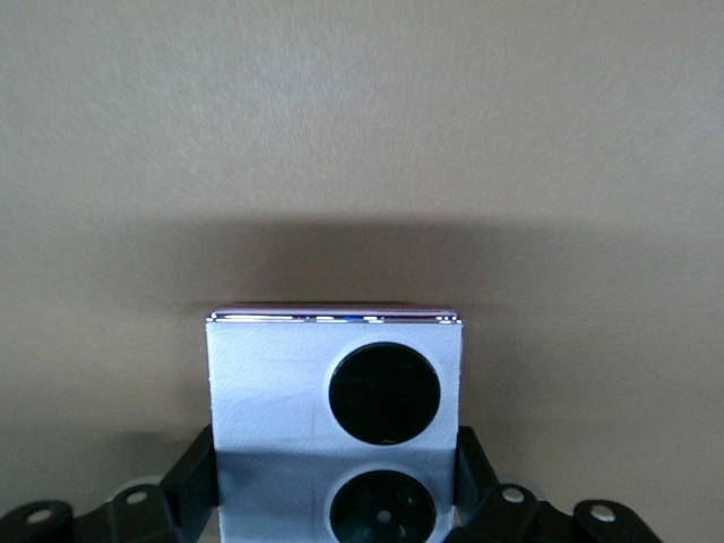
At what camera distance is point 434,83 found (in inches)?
5.10

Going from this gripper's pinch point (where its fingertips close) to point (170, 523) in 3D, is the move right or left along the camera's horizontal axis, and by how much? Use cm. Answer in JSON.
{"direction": "left", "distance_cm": 3.3}

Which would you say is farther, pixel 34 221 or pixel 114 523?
pixel 34 221

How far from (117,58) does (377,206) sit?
3.28 inches

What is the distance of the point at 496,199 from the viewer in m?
0.139

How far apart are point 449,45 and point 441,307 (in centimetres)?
7.9

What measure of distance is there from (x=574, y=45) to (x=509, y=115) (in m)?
0.027

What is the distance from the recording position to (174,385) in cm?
14.2

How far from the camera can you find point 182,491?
11.7 centimetres

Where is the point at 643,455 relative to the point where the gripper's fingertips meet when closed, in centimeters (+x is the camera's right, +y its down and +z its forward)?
(11.6, 0.6, 0.1)

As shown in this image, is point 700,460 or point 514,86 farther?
point 700,460

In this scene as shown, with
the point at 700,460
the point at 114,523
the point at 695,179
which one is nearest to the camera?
the point at 114,523

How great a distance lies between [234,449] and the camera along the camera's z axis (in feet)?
0.419

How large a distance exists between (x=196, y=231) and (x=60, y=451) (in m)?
0.088

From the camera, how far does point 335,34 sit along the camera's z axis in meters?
0.124

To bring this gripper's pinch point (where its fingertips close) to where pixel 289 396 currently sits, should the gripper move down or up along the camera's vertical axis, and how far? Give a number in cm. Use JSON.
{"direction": "up", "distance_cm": 2.8}

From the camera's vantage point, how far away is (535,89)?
13.2cm

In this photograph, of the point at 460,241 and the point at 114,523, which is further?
the point at 460,241

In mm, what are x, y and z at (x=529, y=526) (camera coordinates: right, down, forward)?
(37, 56, 98)

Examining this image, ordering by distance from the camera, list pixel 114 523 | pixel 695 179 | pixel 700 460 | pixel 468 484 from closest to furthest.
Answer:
1. pixel 114 523
2. pixel 468 484
3. pixel 695 179
4. pixel 700 460

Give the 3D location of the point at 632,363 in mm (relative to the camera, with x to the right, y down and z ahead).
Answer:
(96, 31, 156)

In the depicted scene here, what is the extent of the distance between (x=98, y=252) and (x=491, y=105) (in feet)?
0.415

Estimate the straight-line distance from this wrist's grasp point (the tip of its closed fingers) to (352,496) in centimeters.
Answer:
4.0

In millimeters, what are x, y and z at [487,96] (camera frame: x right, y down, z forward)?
(37, -54, 131)

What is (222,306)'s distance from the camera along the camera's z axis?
134 mm

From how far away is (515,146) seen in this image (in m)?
0.135

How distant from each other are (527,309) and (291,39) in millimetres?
112
